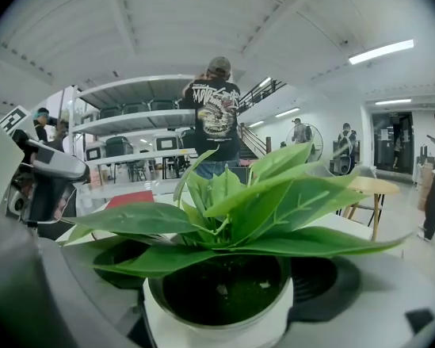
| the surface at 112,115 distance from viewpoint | 1.07 m |
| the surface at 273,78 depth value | 2.19 m |
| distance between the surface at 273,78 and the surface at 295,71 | 0.66 m |
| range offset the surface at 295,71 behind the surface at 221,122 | 1.21 m |
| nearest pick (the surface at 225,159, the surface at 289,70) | the surface at 225,159 |
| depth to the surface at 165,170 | 3.82 m |
